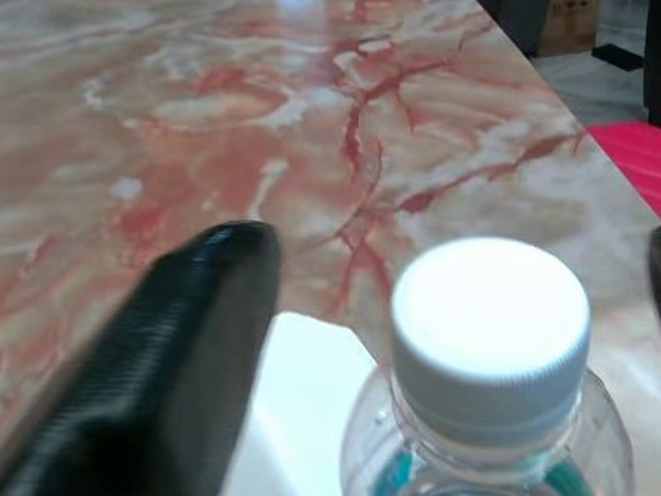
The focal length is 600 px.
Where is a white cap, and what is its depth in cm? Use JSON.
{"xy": [490, 310], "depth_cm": 8.0}
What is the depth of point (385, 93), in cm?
42.8
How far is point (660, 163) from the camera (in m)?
0.82
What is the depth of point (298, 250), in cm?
29.2
